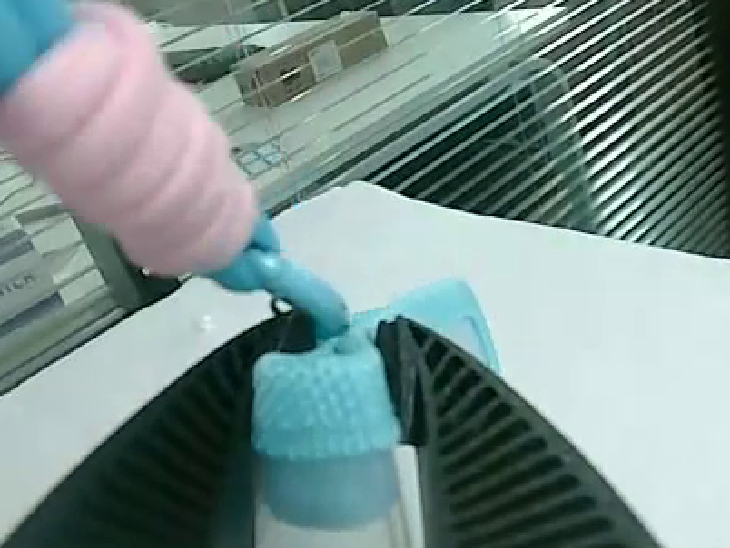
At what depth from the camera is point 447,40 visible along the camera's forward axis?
0.849m

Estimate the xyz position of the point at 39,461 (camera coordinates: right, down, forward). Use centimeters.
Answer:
(-14.5, 8.3, 37.6)

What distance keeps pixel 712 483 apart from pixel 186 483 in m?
0.213

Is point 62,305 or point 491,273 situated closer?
point 491,273

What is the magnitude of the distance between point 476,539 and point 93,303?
578 millimetres

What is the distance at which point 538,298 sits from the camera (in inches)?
13.51

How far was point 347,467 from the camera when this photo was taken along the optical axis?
11.1 centimetres

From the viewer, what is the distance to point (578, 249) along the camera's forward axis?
0.357 meters

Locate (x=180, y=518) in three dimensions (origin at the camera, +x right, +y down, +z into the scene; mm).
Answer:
(-20, 27, 92)

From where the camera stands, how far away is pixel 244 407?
112 mm

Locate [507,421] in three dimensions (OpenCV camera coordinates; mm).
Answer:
(18, 19, 105)

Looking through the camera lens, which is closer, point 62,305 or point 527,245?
point 527,245

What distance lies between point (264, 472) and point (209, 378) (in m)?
0.015

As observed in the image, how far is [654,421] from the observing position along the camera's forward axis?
281 millimetres

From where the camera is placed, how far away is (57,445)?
1.245 ft

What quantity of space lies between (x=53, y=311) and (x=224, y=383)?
545 mm

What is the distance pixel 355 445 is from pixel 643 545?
40mm

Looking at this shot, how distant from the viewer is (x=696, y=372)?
290mm

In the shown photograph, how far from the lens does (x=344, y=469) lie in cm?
11.1

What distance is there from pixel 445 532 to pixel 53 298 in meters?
0.582
